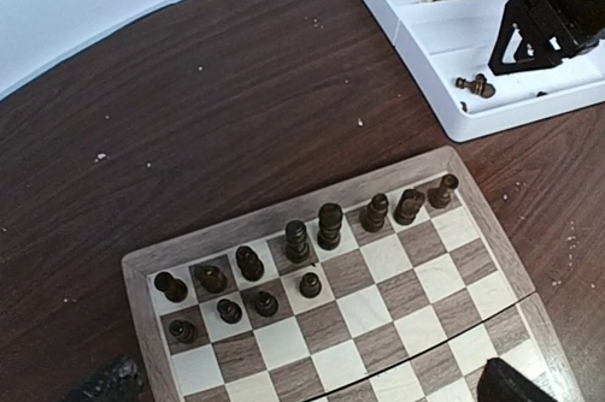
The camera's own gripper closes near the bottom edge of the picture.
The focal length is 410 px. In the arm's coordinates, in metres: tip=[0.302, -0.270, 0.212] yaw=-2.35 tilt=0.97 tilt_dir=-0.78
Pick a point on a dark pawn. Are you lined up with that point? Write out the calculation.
Dark pawn: at (170, 285)
Going straight down, the gripper lands at: (310, 393)
Gap right in the image: about -0.092 m
Gap up in the image: about 0.064 m
Image right, in the arm's axes = (cos(yaw), sin(yaw)) = (cos(-2.35), sin(-2.35)) = (-0.703, -0.711)
Image up, in the arm's axes = (-sin(yaw), cos(yaw)) = (0.711, -0.703)
Move = gap right * image right + gap up * image up = -0.092 * (-0.703, -0.711) + 0.064 * (0.711, -0.703) = (0.110, 0.020) m
Target = tip + move = (0.302, -0.270) + (0.110, 0.020) = (0.412, -0.250) m
Length of the move = sqrt(0.110^2 + 0.020^2) = 0.112 m
Lined up (within 0.02 m)? 0.112 >= 0.02, so no
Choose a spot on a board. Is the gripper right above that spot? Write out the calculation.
Board: at (409, 290)
Going straight down, the gripper lands at: (310, 393)
Gap right in the image: about 0.069 m
Gap up in the image: about 0.071 m
Image right, in the arm's axes = (cos(yaw), sin(yaw)) = (cos(-2.35), sin(-2.35)) = (-0.703, -0.711)
Image up, in the arm's axes = (-sin(yaw), cos(yaw)) = (0.711, -0.703)
Move = gap right * image right + gap up * image up = 0.069 * (-0.703, -0.711) + 0.071 * (0.711, -0.703) = (0.002, -0.099) m
Target = tip + move = (0.302, -0.270) + (0.002, -0.099) = (0.304, -0.369) m
Length of the move = sqrt(0.002^2 + (-0.099)^2) = 0.099 m
Lined up (within 0.02 m)? 0.099 >= 0.02, so no
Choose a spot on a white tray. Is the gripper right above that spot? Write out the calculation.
White tray: at (444, 39)
Going straight down, the gripper lands at: (310, 393)
Gap right in the image: about 0.151 m
Gap up in the image: about 0.357 m
Image right, in the arm's axes = (cos(yaw), sin(yaw)) = (cos(-2.35), sin(-2.35)) = (-0.703, -0.711)
Image up, in the arm's axes = (-sin(yaw), cos(yaw)) = (0.711, -0.703)
Move = gap right * image right + gap up * image up = 0.151 * (-0.703, -0.711) + 0.357 * (0.711, -0.703) = (0.148, -0.358) m
Target = tip + move = (0.302, -0.270) + (0.148, -0.358) = (0.450, -0.628) m
Length of the move = sqrt(0.148^2 + (-0.358)^2) = 0.387 m
Lined up (within 0.02 m)? 0.387 >= 0.02, so no
